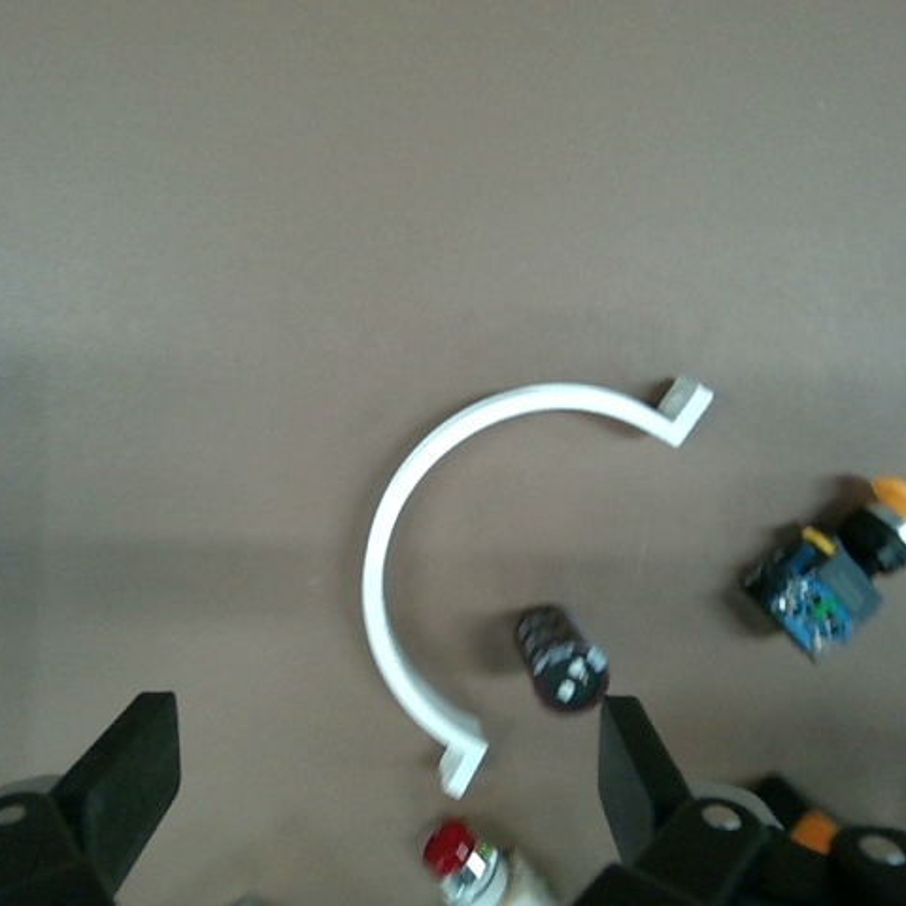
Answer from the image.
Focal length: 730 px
In standard image coordinates, is the x value of the white curved bracket less than half the image width?
=> no
Which way should the gripper move sideways to bump into the capacitor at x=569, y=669, left or right, from the camera's view?
=> right
With pixel x increasing to the right, is the white curved bracket's x-coordinate minus the image centre's x positive or negative?
=> positive
